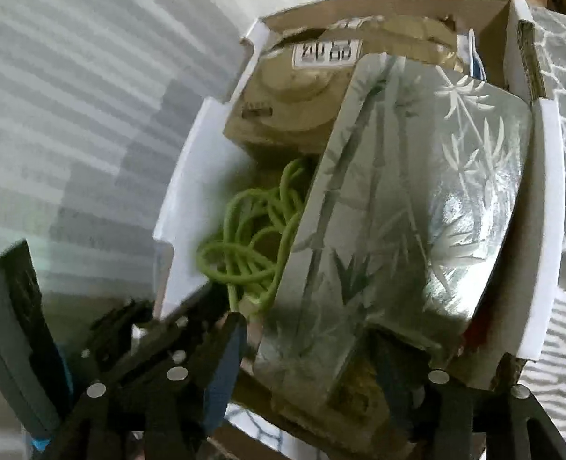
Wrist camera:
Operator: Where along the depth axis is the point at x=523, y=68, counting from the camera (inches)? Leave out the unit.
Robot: 3.2
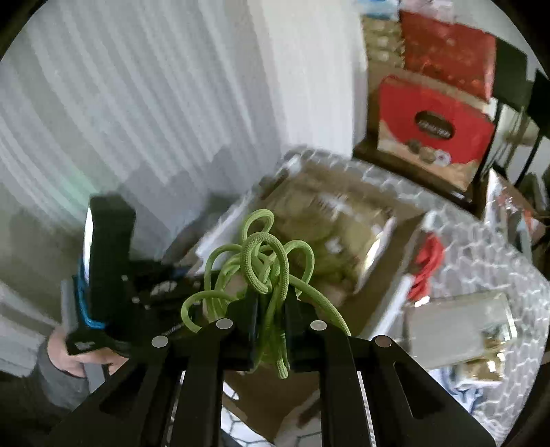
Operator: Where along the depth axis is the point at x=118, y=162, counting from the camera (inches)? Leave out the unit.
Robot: 12.8
